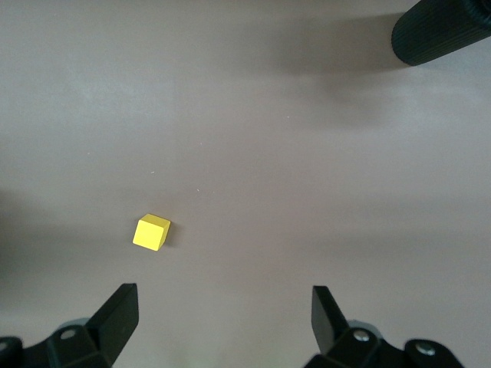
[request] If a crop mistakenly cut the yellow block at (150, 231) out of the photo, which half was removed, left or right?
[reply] Left
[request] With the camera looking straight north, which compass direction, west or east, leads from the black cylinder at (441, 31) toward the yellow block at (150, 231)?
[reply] West
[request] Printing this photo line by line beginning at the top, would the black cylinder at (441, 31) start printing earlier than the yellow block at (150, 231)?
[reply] Yes
